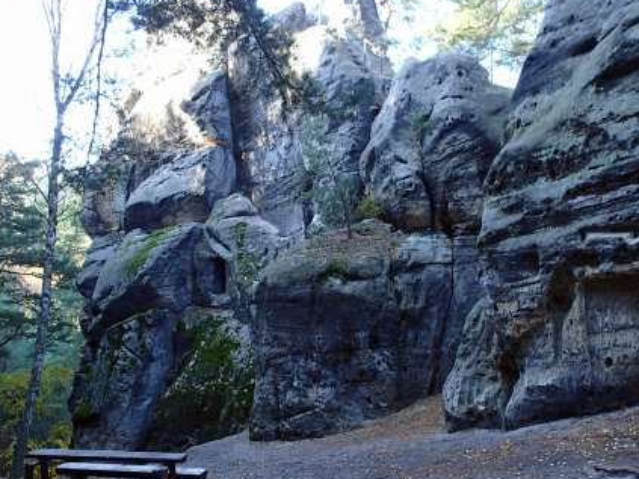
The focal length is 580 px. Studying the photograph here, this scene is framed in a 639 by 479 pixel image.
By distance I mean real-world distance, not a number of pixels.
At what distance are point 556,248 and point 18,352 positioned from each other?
39756 millimetres

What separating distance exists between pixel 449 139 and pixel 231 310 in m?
9.99

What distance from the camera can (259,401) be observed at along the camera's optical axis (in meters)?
15.9

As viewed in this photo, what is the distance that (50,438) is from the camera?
24.5 meters

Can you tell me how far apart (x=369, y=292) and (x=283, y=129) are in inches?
535

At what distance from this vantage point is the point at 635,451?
7.37 meters

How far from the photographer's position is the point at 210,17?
33.1 ft

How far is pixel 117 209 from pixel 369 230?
17598mm

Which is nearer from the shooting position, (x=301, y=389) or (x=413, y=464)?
(x=413, y=464)

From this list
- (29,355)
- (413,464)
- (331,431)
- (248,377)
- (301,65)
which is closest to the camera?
(413,464)

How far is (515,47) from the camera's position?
81.7ft

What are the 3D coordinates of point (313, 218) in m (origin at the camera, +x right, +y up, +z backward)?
(-0.26, 0.83, -22.99)

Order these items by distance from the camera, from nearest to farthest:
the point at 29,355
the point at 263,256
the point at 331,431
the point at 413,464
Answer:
the point at 413,464 < the point at 331,431 < the point at 263,256 < the point at 29,355

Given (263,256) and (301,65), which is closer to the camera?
(263,256)

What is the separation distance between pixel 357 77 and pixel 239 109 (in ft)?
23.1

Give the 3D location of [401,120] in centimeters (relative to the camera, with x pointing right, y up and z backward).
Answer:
(276, 406, -1993)

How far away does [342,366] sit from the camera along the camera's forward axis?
15.4 m

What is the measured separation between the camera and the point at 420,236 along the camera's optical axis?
1740cm

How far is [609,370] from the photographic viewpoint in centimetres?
929

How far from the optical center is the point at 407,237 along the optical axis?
57.3 feet

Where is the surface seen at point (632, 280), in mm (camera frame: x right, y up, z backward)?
(4942, -653, -9312)

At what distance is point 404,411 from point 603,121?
8284mm
